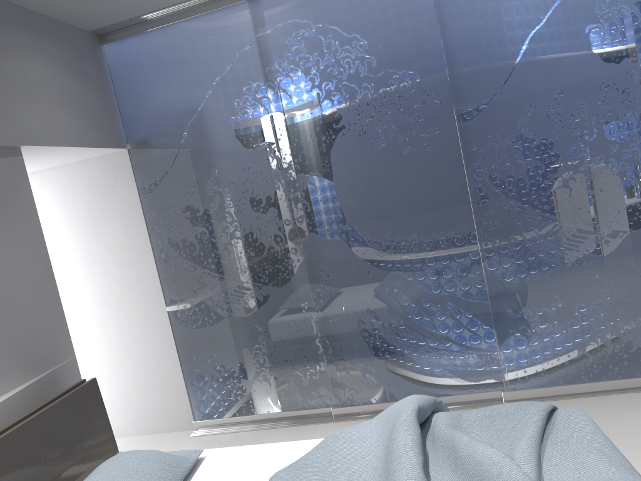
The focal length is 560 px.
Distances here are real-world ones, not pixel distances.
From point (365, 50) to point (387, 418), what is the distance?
2058 mm

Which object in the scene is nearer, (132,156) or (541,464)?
(541,464)

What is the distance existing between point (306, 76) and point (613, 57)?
5.50 feet

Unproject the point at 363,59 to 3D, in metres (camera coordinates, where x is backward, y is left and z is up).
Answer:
(-3.23, -0.25, 1.05)

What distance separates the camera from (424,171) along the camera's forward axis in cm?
325

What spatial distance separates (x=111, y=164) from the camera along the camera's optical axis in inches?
148

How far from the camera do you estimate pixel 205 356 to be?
3.78 meters

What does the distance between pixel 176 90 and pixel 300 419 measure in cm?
229

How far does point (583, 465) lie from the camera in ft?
5.84

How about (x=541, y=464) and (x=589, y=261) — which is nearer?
(x=541, y=464)

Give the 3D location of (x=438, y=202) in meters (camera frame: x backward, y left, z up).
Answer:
(-3.26, -0.69, 0.22)

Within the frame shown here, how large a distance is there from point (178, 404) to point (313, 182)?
6.10 ft

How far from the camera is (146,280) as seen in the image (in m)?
3.82

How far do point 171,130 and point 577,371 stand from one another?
2.88 metres

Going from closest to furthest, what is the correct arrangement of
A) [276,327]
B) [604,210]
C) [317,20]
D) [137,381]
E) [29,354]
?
[29,354] < [604,210] < [317,20] < [276,327] < [137,381]

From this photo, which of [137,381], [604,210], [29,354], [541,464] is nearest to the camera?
[541,464]

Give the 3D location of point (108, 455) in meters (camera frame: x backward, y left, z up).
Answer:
(-2.65, 1.01, -1.02)

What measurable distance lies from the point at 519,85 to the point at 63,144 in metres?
2.53

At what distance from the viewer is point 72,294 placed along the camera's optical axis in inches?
156

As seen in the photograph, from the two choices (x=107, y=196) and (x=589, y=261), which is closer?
(x=589, y=261)

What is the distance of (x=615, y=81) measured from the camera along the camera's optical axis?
2.94 m

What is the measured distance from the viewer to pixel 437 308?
335cm

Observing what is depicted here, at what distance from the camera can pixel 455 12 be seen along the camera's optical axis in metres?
3.06
